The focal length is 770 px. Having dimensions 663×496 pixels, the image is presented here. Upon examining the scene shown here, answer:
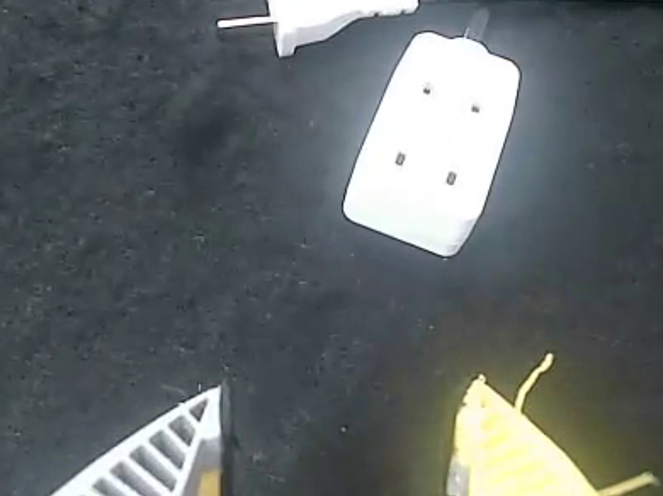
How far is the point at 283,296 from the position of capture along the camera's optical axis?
180 mm

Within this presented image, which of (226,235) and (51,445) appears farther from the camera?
(226,235)

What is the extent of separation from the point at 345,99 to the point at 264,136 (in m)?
0.024

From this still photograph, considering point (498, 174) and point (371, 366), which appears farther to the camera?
point (498, 174)

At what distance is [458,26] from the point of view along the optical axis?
0.705ft

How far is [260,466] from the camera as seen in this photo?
0.164 meters

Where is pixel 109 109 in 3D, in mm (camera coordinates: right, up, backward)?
(-55, 34, -193)

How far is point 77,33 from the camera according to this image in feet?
0.657

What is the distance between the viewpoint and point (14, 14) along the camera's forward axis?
0.200 meters

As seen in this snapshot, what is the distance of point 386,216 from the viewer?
178 millimetres

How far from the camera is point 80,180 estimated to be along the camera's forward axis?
18.5cm

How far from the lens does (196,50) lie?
0.665 feet

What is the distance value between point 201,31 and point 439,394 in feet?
0.365

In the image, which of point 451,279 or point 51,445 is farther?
point 451,279

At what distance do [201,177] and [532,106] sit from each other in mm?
90

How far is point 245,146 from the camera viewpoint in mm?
194

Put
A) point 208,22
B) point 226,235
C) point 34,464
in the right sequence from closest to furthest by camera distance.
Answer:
1. point 34,464
2. point 226,235
3. point 208,22

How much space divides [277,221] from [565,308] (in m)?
0.072

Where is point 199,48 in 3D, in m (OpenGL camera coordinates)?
(-0.034, 0.051, -0.203)

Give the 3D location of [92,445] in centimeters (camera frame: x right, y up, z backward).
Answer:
(-5.1, -4.2, -16.1)

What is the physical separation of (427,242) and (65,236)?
0.276 ft

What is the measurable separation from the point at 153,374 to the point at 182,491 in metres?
0.068

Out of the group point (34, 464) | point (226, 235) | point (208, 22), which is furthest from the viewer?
point (208, 22)
